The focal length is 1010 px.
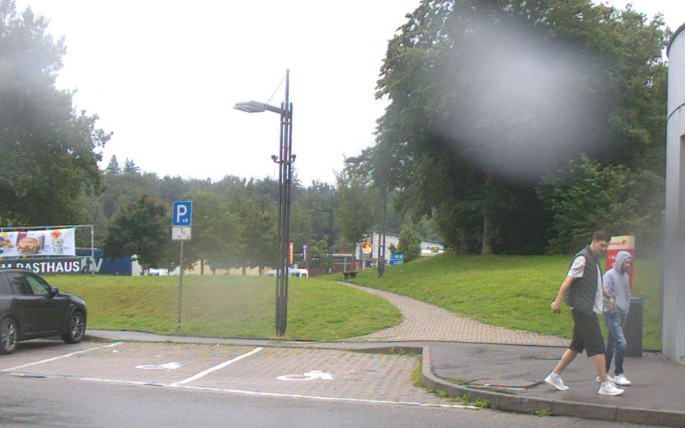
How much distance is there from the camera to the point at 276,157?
23.4m

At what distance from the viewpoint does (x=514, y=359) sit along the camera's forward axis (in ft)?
53.8

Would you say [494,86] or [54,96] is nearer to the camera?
[494,86]

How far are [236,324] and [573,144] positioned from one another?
76.4 ft

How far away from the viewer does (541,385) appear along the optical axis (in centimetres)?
1248

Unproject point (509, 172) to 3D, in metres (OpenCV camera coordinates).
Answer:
(7.91, -1.89, 47.77)

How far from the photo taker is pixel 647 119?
1707 inches

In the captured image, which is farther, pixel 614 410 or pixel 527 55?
pixel 527 55

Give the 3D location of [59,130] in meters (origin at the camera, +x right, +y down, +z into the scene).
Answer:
(-14.37, -4.03, 51.72)

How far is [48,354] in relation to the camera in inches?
796

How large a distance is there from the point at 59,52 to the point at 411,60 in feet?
70.6

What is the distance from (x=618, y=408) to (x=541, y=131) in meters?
35.0

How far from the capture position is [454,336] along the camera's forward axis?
69.7 ft

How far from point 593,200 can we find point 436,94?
31.3ft

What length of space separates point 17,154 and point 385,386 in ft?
164

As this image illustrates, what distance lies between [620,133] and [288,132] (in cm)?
2221

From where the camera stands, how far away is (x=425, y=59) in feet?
136

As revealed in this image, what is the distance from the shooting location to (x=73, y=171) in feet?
170

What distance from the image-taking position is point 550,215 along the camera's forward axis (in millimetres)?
47777

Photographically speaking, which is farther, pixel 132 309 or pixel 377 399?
pixel 132 309

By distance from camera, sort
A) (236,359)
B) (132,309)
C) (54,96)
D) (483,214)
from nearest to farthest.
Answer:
(236,359)
(132,309)
(483,214)
(54,96)

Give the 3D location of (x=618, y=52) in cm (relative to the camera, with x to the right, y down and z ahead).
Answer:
(1159, -644, 4223)

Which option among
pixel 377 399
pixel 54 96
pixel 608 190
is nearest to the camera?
pixel 377 399
